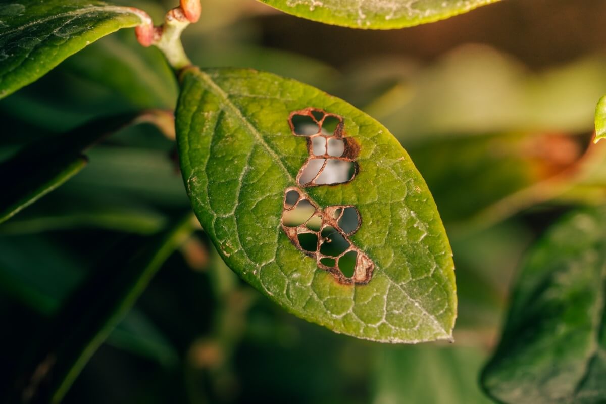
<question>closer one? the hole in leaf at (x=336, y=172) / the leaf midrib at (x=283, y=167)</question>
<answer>leaf midrib</answer>
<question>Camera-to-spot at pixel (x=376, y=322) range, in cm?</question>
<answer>7.6</answer>
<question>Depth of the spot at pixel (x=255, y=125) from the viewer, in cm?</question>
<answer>8.4</answer>
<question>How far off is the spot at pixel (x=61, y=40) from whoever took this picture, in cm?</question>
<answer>7.7</answer>
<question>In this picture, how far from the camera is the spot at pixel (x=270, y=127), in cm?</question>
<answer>8.3</answer>
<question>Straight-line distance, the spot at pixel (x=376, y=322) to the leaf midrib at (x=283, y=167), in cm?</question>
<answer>2.0</answer>
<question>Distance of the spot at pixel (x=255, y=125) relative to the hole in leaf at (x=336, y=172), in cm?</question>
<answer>2.5</answer>
